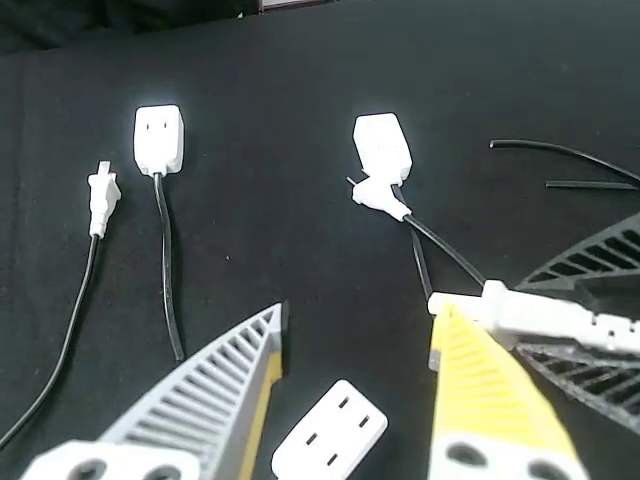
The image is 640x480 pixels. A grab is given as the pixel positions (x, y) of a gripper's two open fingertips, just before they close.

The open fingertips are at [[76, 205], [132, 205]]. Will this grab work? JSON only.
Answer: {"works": true}

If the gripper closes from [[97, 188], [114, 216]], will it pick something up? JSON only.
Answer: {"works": false, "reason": "too_narrow"}

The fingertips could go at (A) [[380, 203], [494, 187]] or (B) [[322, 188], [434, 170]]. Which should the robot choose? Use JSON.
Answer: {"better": "B", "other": "finger_hits_object"}

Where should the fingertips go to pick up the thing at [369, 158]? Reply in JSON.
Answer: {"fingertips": [[334, 191], [426, 175]]}

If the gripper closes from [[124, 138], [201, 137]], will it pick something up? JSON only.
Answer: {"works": true}

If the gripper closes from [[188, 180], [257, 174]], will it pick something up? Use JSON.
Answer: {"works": false, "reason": "misses"}

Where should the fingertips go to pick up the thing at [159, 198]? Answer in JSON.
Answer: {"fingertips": [[120, 159], [201, 151]]}

